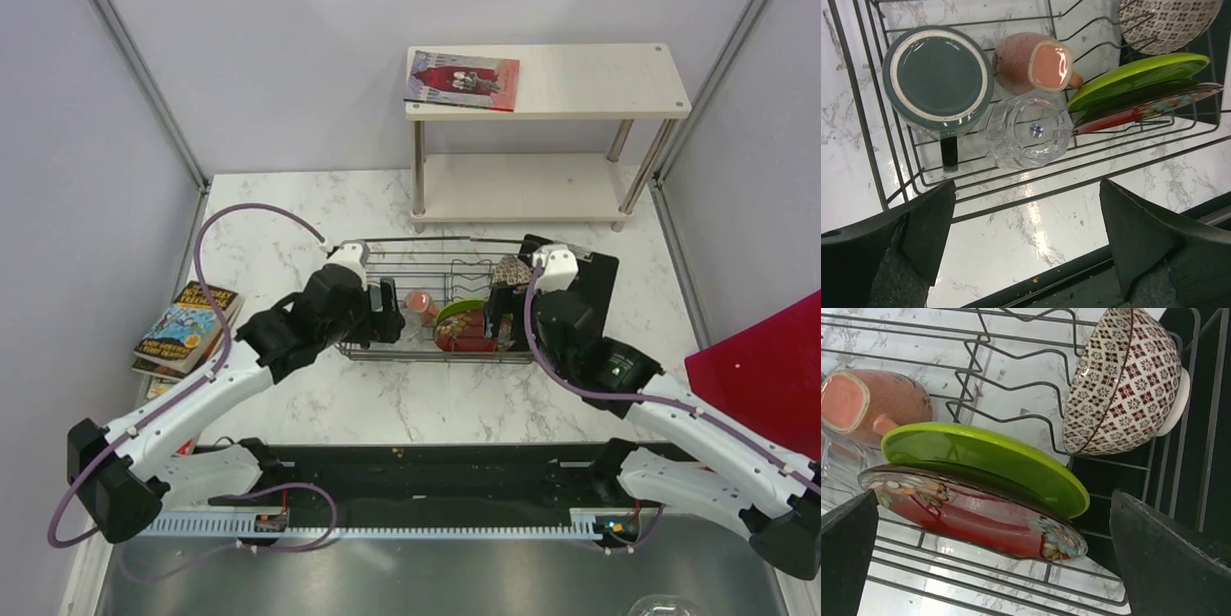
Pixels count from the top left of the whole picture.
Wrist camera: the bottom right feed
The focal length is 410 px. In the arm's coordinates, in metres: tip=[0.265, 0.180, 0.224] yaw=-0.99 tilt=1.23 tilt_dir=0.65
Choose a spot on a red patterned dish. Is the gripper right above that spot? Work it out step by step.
Red patterned dish: pixel (968, 513)
Going straight down, the gripper lands at: (1039, 551)
Error right in the image ≈ -0.049 m
Error up in the image ≈ 0.027 m
Image right, in the arm's axes = (cos(yaw), sin(yaw)) = (cos(-0.99), sin(-0.99)) = (0.549, -0.836)
Image up, in the arm's axes = (-sin(yaw), cos(yaw)) = (0.836, 0.549)
Move = error right × image right + error up × image up = -0.049 × (0.549, -0.836) + 0.027 × (0.836, 0.549) = (-0.004, 0.056) m
New position = tip + move = (0.265, 0.180) + (-0.004, 0.056) = (0.261, 0.236) m
Distance to move = √((-0.004)² + 0.056²) = 0.056 m
Lined up (within 0.02 m)? 0.056 ≥ 0.02, so no
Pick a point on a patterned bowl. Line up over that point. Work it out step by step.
Patterned bowl: pixel (1126, 382)
Going straight down, the gripper lands at: (1039, 551)
Error right in the image ≈ 0.065 m
Error up in the image ≈ 0.088 m
Image right, in the arm's axes = (cos(yaw), sin(yaw)) = (cos(-0.99), sin(-0.99)) = (0.549, -0.836)
Image up, in the arm's axes = (-sin(yaw), cos(yaw)) = (0.836, 0.549)
Move = error right × image right + error up × image up = 0.065 × (0.549, -0.836) + 0.088 × (0.836, 0.549) = (0.109, -0.006) m
New position = tip + move = (0.265, 0.180) + (0.109, -0.006) = (0.374, 0.174) m
Distance to move = √(0.109² + (-0.006)²) = 0.109 m
Lined up before the move (within 0.02 m)? 0.109 ≥ 0.02, so no
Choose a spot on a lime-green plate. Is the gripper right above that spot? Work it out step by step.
Lime-green plate: pixel (989, 464)
Going straight down, the gripper lands at: (1039, 551)
Error right in the image ≈ -0.018 m
Error up in the image ≈ 0.042 m
Image right, in the arm's axes = (cos(yaw), sin(yaw)) = (cos(-0.99), sin(-0.99)) = (0.549, -0.836)
Image up, in the arm's axes = (-sin(yaw), cos(yaw)) = (0.836, 0.549)
Move = error right × image right + error up × image up = -0.018 × (0.549, -0.836) + 0.042 × (0.836, 0.549) = (0.025, 0.038) m
New position = tip + move = (0.265, 0.180) + (0.025, 0.038) = (0.290, 0.218) m
Distance to move = √(0.025² + 0.038²) = 0.045 m
Lined up (within 0.02 m)? 0.045 ≥ 0.02, so no
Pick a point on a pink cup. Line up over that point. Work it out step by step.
Pink cup: pixel (858, 401)
Going straight down, the gripper lands at: (1039, 551)
Error right in the image ≈ -0.118 m
Error up in the image ≈ 0.101 m
Image right, in the arm's axes = (cos(yaw), sin(yaw)) = (cos(-0.99), sin(-0.99)) = (0.549, -0.836)
Image up, in the arm's axes = (-sin(yaw), cos(yaw)) = (0.836, 0.549)
Move = error right × image right + error up × image up = -0.118 × (0.549, -0.836) + 0.101 × (0.836, 0.549) = (0.020, 0.154) m
New position = tip + move = (0.265, 0.180) + (0.020, 0.154) = (0.285, 0.334) m
Distance to move = √(0.020² + 0.154²) = 0.155 m
Lined up before the move (within 0.02 m)? 0.155 ≥ 0.02, so no
